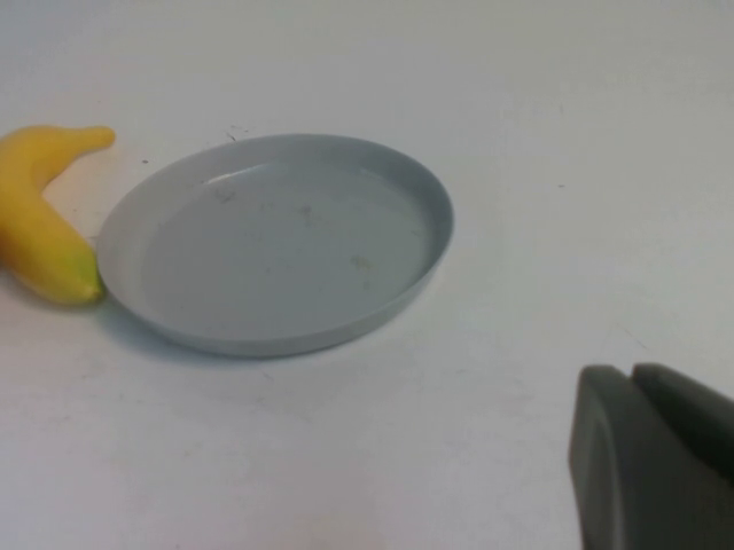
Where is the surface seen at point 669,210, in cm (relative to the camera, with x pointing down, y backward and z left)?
(-4.7, -41.7, -18.1)

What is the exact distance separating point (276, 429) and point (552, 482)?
116mm

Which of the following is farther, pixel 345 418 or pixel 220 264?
pixel 220 264

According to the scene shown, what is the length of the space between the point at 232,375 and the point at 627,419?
0.252 metres

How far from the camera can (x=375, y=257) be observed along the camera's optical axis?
385mm

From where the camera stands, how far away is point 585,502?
0.113 m

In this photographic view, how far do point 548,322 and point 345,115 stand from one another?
0.254 meters

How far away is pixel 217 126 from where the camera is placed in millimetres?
516

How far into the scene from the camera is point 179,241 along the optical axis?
0.401 m

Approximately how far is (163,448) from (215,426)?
0.074 feet

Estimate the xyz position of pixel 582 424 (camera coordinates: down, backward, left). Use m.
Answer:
(0.023, -0.118, -0.037)

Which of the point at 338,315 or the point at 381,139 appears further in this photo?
the point at 381,139

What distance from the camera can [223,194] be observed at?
1.438 feet

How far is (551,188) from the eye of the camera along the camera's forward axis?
1.441 ft

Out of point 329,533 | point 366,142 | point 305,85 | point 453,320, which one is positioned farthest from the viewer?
point 305,85

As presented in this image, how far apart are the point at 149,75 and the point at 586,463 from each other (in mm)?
560

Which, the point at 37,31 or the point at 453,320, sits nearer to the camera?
the point at 453,320

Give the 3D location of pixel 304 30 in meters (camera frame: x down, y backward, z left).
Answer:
(-0.244, -0.656, 0.056)

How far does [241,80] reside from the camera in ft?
1.882

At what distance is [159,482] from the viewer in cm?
28.2

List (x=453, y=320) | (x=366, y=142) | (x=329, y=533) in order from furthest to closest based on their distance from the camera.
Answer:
(x=366, y=142), (x=453, y=320), (x=329, y=533)

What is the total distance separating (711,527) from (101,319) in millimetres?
335

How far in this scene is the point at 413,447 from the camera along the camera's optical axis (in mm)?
292
